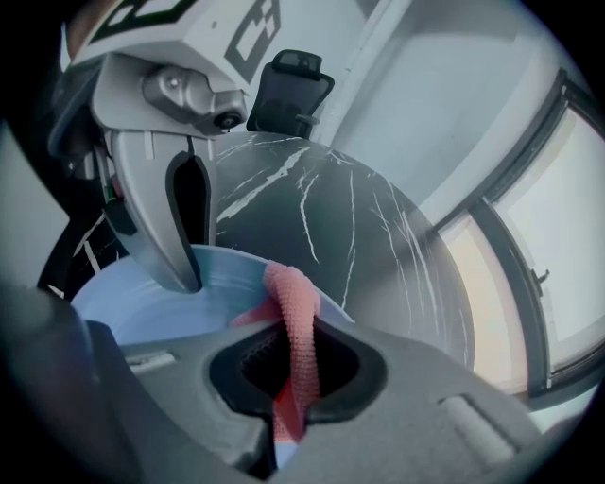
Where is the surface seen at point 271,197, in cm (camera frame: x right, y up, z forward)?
(-4.5, 6.4, 19.3)

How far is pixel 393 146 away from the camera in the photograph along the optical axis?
519mm

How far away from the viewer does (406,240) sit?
25.6 centimetres

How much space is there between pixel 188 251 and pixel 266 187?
0.506ft

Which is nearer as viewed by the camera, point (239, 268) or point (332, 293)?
point (239, 268)

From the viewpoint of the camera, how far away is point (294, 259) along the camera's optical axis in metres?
0.149

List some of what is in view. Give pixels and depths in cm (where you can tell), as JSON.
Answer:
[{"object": "cloth", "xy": [289, 318], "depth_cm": 8.5}, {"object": "plate", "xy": [142, 307]}]

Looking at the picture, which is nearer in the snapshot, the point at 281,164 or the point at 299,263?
the point at 299,263

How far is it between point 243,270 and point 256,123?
118.3cm

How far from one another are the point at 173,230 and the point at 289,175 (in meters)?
0.218

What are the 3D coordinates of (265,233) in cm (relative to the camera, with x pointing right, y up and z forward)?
(-4.3, 1.0, 15.6)

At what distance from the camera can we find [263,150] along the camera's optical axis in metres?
0.272

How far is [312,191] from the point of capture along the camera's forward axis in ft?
0.767

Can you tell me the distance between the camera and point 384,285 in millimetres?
168

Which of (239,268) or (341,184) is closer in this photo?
(239,268)

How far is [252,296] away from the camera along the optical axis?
115 mm

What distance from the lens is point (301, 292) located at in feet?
0.313

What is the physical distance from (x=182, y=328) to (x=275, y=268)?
0.088 meters
